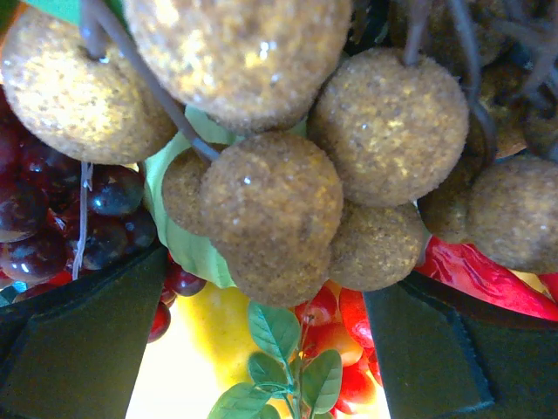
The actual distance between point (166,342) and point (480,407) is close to 15.6 cm.
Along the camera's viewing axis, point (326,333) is 17.9 cm out.
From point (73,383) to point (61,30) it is 7.7 cm.
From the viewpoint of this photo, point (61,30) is 4.4 cm away.
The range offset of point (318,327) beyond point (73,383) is 10.2 cm.
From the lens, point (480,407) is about 6.5 cm away.
